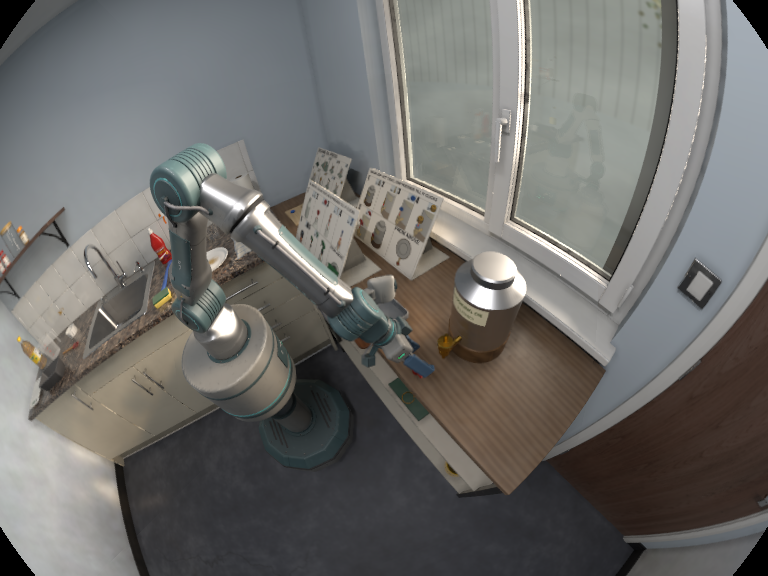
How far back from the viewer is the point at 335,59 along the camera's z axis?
96.4 cm

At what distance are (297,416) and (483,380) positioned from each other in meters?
0.859

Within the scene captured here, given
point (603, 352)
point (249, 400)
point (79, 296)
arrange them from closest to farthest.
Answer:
point (603, 352) → point (249, 400) → point (79, 296)

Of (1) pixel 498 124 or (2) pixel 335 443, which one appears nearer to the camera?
(1) pixel 498 124

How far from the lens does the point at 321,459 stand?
1.123m

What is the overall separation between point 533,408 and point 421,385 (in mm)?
303

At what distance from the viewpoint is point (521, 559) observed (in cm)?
72.5

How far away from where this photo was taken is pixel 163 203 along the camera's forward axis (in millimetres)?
302

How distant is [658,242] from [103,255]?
2.288 metres

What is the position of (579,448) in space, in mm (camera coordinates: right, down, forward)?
(843, 692, 816)

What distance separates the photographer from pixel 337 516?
1027mm

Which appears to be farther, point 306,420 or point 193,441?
point 193,441

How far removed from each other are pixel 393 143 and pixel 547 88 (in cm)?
169.6

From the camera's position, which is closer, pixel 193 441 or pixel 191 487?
pixel 191 487

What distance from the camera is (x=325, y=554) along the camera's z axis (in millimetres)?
870

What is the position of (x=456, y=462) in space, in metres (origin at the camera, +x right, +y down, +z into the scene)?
(0.257, 0.619, 0.806)

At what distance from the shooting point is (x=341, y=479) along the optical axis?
117.5 centimetres

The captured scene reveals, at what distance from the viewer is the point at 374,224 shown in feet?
3.491

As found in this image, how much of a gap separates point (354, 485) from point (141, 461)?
5.459 feet

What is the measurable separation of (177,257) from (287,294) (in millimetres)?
856

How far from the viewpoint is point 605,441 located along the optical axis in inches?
26.43

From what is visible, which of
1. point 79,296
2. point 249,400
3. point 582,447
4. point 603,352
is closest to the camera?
point 603,352

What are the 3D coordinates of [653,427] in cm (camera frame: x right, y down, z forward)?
(84.0, 43.5, 46.5)
